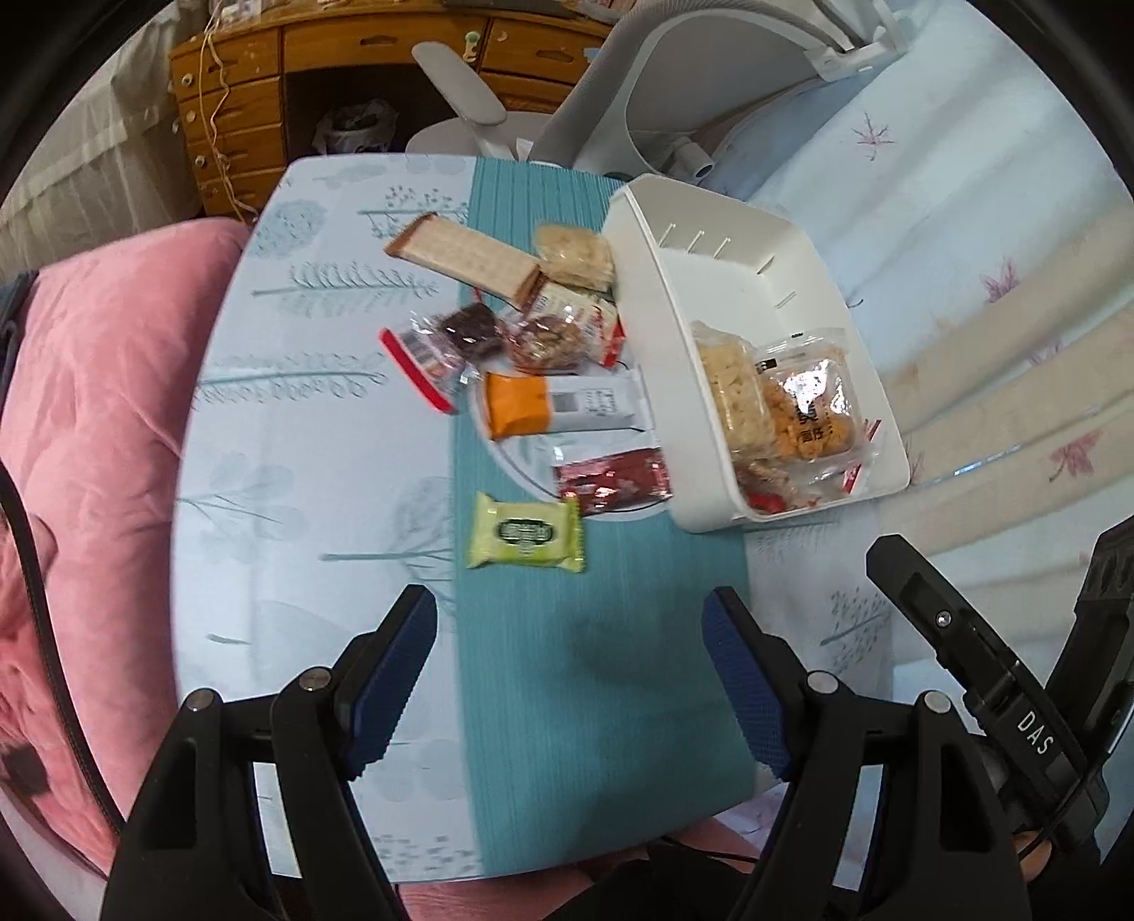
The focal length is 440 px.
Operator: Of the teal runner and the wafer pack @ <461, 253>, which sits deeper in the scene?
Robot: the wafer pack
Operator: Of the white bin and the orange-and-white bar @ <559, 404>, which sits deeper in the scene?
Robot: the white bin
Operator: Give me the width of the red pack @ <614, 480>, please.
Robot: 4.0 cm
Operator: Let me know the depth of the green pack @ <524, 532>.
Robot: 26.9 cm
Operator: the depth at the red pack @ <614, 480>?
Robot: 29.9 cm
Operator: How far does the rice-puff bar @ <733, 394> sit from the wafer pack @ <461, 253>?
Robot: 24.3 cm
